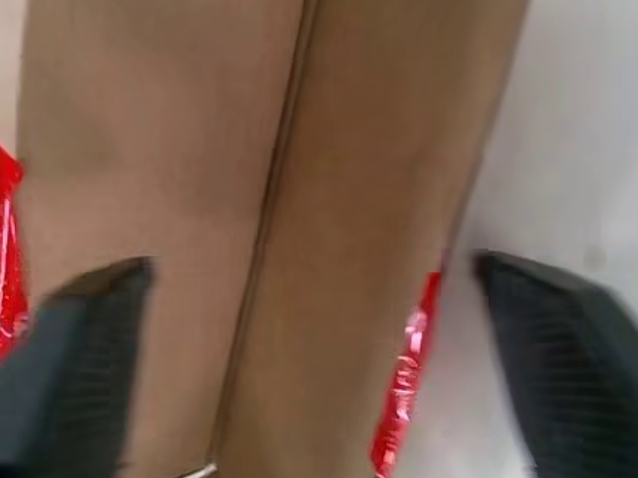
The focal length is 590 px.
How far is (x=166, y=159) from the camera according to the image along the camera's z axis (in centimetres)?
11.8

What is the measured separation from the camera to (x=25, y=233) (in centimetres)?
10.2

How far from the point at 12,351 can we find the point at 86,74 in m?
0.053

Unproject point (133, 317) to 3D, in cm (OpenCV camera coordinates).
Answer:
(-2.8, 1.2, 8.7)

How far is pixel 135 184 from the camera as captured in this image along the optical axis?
0.114 m

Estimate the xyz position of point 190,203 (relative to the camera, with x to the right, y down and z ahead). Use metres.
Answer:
(-0.028, -0.008, 0.126)

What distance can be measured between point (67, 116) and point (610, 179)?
0.093m

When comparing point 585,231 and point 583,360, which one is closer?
point 583,360

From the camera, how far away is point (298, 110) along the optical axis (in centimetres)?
13.2

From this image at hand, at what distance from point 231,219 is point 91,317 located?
6.6cm

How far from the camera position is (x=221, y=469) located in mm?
165

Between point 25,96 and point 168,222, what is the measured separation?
3.9 centimetres

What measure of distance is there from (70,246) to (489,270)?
0.075 meters

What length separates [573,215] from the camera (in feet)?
0.335

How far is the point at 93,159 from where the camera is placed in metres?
0.106

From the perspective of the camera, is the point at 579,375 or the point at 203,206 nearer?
the point at 579,375

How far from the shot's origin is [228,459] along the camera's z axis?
16.0 centimetres

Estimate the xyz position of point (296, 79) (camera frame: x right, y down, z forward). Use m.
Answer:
(-0.005, -0.036, 0.130)

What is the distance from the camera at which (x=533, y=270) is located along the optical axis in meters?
0.086

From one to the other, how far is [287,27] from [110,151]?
46mm
